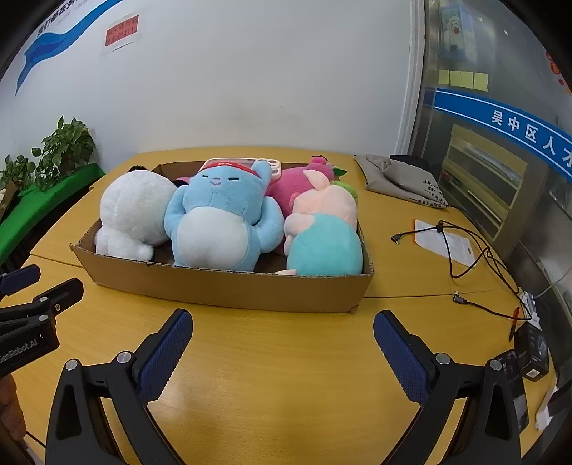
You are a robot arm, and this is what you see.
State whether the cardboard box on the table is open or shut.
The cardboard box is open.

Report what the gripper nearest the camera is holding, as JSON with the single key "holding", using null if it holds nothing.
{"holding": null}

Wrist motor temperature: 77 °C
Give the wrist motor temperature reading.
The wrist motor temperature is 77 °C.

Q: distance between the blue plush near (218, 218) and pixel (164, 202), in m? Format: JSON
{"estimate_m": 0.103}

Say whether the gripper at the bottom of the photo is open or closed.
The gripper is open.

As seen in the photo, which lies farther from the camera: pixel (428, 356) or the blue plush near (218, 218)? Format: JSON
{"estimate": "blue plush near (218, 218)"}

